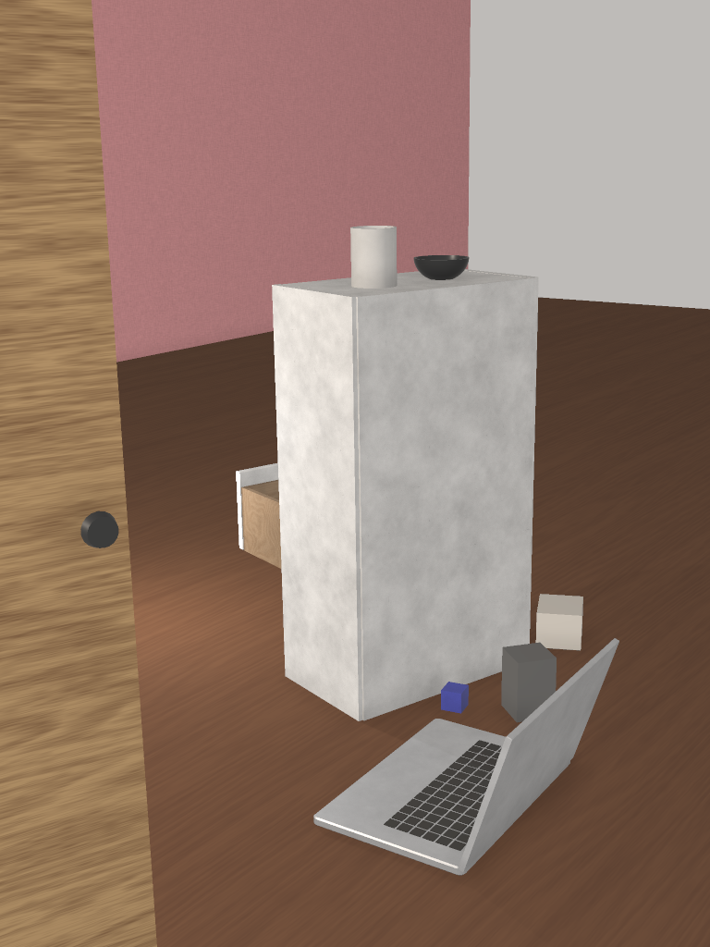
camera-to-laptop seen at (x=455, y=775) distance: 5.4 feet
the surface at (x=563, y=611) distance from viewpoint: 6.8 feet
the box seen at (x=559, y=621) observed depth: 6.8 feet
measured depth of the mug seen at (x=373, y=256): 5.7 feet
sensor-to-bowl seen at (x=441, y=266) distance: 6.0 feet
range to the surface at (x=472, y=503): 6.2 feet
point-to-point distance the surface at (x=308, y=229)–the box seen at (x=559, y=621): 13.2 feet
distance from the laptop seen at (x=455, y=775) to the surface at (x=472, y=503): 1.4 feet
